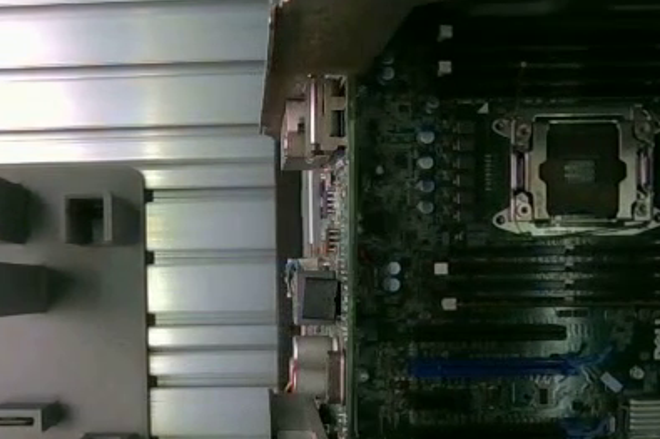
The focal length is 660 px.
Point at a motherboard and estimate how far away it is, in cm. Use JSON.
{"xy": [570, 259], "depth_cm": 39.0}
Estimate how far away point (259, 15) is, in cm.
41.0
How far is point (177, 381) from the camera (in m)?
0.424
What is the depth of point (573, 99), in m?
0.386
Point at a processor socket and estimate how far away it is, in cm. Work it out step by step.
Position in the image: (580, 162)
Opposite edges: (510, 171), (652, 171)
Size in the image = 652 - 510 = 142 px
Actual size ≈ 8.4 cm
Depth = focal length × actual size / size in the image = 660 × 8.4 / 142 = 39.0 cm
